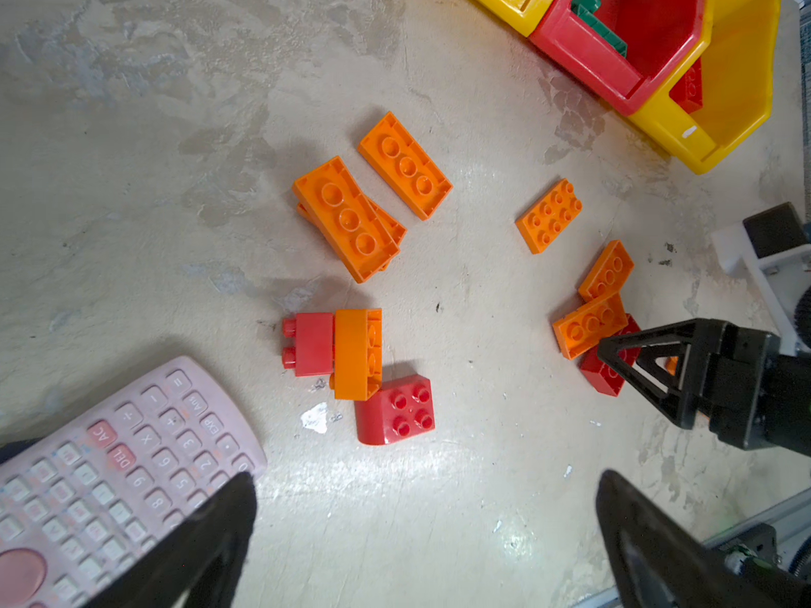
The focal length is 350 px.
Scrolling through this picture from its lower end, which of the pink calculator or the orange brick at (391, 151) do you come across first?
Answer:
the pink calculator
If a depth image from this camera shows near things brighter, would the orange brick at (391, 151) appear darker than the pink calculator?
Answer:
yes
Scanning this photo from bottom to top, which of the pink calculator or the orange brick at (391, 151) do you reach last?
Answer:
the orange brick
If the pink calculator and the orange brick at (391, 151) were lined up directly in front of the lens without changing how far each is from it, which would stay fully visible, the pink calculator or the orange brick at (391, 151)?
Answer:
the pink calculator
In a copy of this image mirrored left-to-right, is the pink calculator to the right or left of the orange brick at (391, 151)?
Answer:
right
Is the statement 'the pink calculator is to the right of the gripper, as the camera sees it' true or false?
Answer:
false
